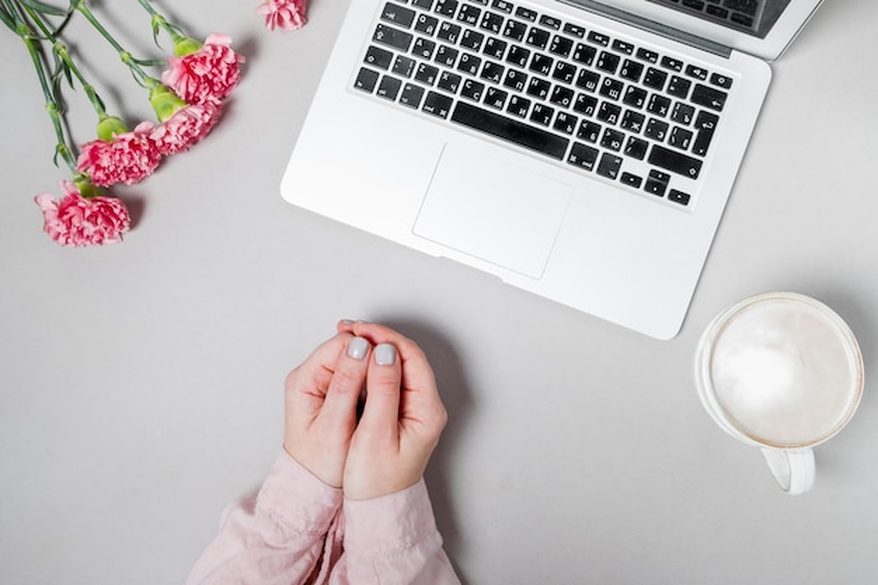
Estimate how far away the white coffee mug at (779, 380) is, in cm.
59.7
